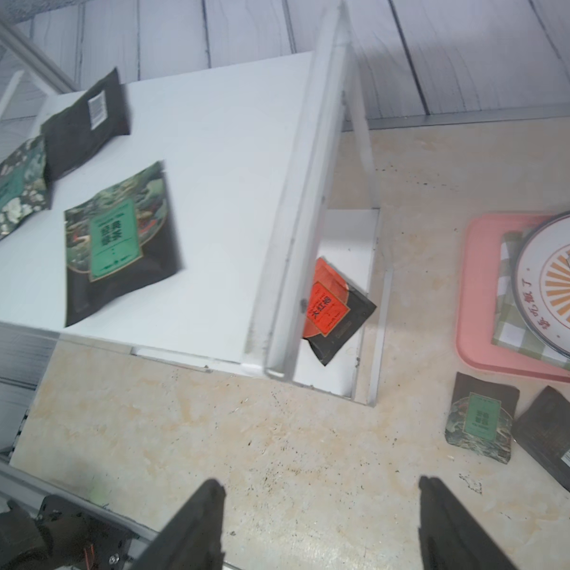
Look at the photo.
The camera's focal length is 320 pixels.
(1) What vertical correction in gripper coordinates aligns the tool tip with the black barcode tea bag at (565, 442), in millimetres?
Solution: down 217 millimetres
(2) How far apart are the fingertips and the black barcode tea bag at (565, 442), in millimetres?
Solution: approx. 414 millimetres
